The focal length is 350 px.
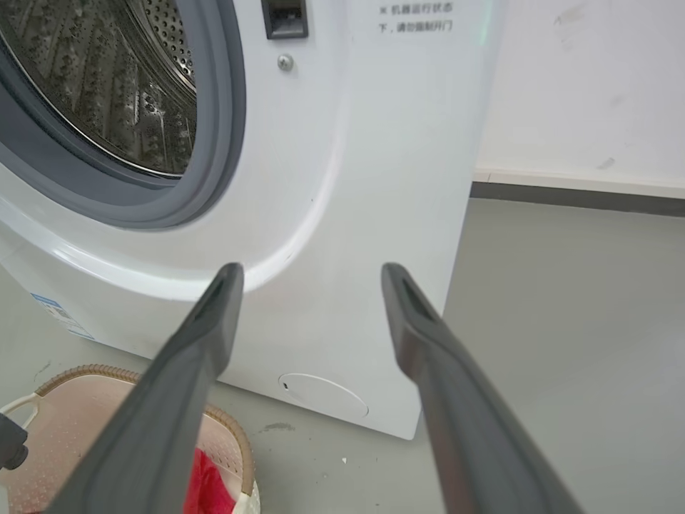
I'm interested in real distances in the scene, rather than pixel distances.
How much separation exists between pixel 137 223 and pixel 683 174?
948mm

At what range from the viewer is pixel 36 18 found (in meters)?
0.437

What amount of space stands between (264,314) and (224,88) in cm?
20.6

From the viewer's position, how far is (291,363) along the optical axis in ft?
1.305

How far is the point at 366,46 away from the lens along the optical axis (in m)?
0.155

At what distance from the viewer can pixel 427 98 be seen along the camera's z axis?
165 millimetres

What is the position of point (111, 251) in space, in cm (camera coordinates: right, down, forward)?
(-26.6, -0.6, 37.7)

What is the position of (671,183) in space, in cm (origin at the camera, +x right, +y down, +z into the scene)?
(64.4, -14.5, 72.5)

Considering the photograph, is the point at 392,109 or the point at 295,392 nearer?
the point at 392,109

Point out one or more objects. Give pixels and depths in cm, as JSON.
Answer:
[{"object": "shiny perforated steel drum", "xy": [116, 79], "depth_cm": 55.4}, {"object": "large white front-loading washing machine", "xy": [352, 213], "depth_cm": 22.3}]

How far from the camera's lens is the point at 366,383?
0.381 meters

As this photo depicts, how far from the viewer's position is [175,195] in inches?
11.01

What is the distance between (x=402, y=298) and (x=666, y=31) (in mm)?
791

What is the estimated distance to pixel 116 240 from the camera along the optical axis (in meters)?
0.361

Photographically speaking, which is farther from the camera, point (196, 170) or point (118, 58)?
point (118, 58)

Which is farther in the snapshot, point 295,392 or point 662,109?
point 662,109

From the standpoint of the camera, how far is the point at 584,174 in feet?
2.498

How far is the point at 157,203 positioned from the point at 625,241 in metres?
0.838
